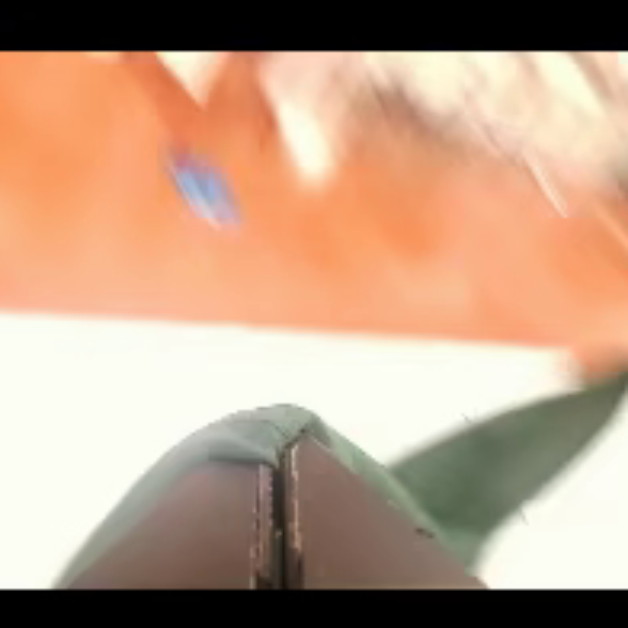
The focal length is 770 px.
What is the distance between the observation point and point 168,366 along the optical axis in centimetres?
83.0

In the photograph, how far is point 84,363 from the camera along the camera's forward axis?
0.77 m

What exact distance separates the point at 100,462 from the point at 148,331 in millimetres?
186

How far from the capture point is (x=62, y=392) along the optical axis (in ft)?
2.39

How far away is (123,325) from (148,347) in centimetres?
3.7

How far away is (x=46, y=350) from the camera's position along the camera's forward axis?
75.0cm

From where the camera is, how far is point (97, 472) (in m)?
0.70

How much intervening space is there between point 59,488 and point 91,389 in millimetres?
118

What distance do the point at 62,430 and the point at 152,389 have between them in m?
0.12

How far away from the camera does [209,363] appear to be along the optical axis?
867 mm

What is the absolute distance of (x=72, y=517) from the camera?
655 millimetres

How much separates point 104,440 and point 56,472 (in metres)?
0.06

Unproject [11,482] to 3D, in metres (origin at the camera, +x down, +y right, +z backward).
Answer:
(0.143, -0.258, -0.643)

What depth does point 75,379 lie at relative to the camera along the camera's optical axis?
74.8cm

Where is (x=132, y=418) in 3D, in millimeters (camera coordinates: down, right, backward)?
(104, -180, -759)

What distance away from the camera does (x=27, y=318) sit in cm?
76.4

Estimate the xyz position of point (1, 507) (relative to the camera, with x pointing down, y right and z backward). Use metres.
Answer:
(0.160, -0.258, -0.624)
